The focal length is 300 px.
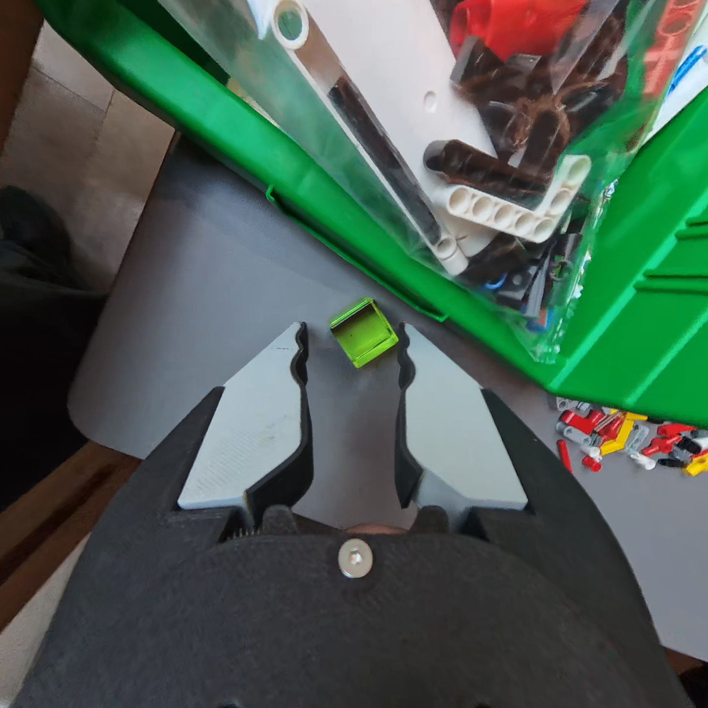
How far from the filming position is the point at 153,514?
0.195 feet

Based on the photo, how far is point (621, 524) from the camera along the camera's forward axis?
0.230 m

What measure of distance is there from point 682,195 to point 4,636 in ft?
5.907

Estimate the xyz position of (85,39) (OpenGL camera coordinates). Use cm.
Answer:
(-7.1, 8.4, -7.9)

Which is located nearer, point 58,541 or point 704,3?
point 704,3

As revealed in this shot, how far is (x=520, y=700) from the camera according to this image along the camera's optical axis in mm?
37

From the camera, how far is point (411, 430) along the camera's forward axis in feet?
0.258

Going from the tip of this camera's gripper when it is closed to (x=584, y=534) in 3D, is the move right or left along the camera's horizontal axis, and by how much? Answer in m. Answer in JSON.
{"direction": "right", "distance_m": 0.045}

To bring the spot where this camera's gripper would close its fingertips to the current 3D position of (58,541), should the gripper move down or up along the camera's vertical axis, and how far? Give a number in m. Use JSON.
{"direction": "down", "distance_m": 0.300}

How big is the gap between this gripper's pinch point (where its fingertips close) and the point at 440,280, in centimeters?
5.5

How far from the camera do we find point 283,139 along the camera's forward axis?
9.2 centimetres

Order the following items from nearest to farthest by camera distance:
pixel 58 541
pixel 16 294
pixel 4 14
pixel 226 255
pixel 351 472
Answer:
pixel 4 14, pixel 226 255, pixel 351 472, pixel 16 294, pixel 58 541

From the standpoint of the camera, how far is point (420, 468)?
0.226ft

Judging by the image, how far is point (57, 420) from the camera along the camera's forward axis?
0.738ft

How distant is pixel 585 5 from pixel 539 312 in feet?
0.264

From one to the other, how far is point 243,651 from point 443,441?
55 millimetres

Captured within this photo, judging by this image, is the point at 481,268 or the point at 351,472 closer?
the point at 481,268

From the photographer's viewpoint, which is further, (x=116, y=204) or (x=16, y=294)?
(x=116, y=204)

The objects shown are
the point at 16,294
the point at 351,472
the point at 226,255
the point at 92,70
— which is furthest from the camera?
the point at 92,70

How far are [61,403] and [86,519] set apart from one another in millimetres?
447

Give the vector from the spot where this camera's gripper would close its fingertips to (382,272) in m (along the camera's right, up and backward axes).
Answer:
(0.012, 0.017, 0.038)

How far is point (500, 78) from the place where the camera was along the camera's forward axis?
0.074m

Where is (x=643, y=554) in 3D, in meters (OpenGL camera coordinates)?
(0.237, -0.164, -0.243)

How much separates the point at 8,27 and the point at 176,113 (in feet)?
0.118

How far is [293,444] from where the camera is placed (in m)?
0.074

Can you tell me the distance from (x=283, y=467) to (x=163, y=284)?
4.83 inches

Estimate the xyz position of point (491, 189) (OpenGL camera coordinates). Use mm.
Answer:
(38, 45, -82)
